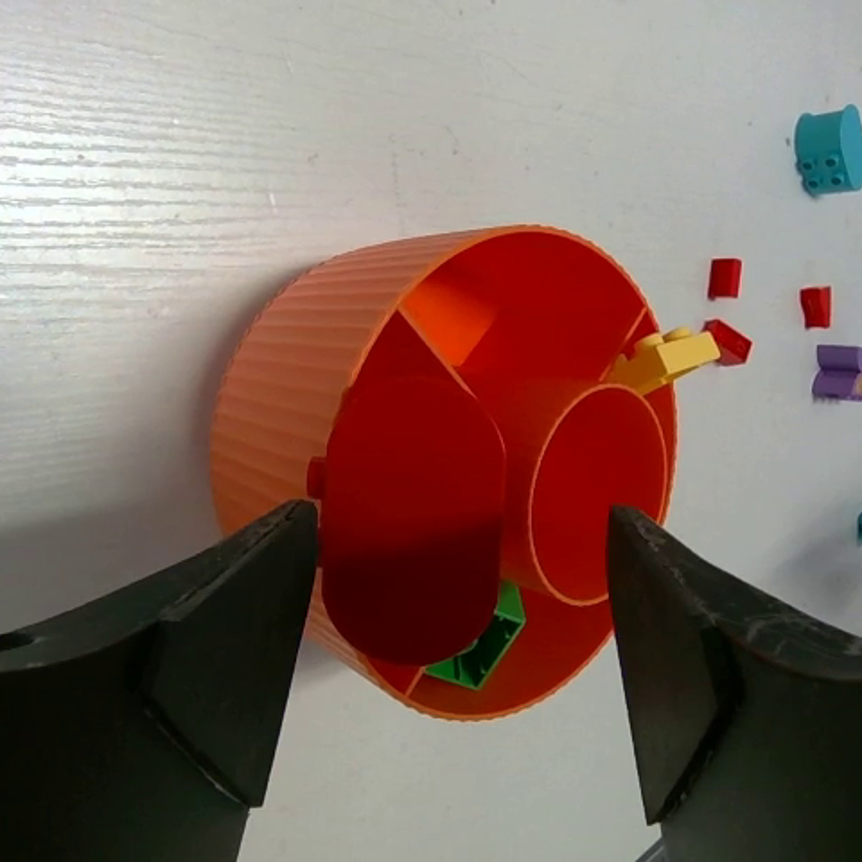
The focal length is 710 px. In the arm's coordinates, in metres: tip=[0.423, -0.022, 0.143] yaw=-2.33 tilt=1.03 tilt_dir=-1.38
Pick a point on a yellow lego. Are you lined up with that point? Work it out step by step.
Yellow lego: at (667, 358)
Going straight down, the gripper lands at: (419, 507)
Error right in the image ≈ 0.093 m
Error up in the image ≈ 0.033 m
Image right, in the arm's axes = (cos(yaw), sin(yaw)) = (cos(-2.33), sin(-2.33)) = (-0.688, -0.725)
Image up, in the arm's axes = (-sin(yaw), cos(yaw)) = (0.725, -0.688)
Move = error right × image right + error up × image up = 0.093 × (-0.688, -0.725) + 0.033 × (0.725, -0.688) = (-0.040, -0.090) m
Goal = tip + move = (0.423, -0.022) + (-0.040, -0.090) = (0.383, -0.112) m
Length of the move = √((-0.040)² + (-0.090)²) = 0.098 m
Lined up (within 0.02 m)? 0.098 ≥ 0.02, so no
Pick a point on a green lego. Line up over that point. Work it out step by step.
Green lego: at (510, 615)
Going straight down, the gripper lands at: (419, 507)
Error right in the image ≈ 0.054 m
Error up in the image ≈ -0.045 m
Image right, in the arm's axes = (cos(yaw), sin(yaw)) = (cos(-2.33), sin(-2.33)) = (-0.688, -0.725)
Image up, in the arm's axes = (-sin(yaw), cos(yaw)) = (0.725, -0.688)
Move = error right × image right + error up × image up = 0.054 × (-0.688, -0.725) + (-0.045) × (0.725, -0.688) = (-0.070, -0.008) m
Goal = tip + move = (0.423, -0.022) + (-0.070, -0.008) = (0.353, -0.030) m
Length of the move = √((-0.070)² + (-0.008)²) = 0.070 m
Already lined up (within 0.02 m)? 0.070 ≥ 0.02, so no
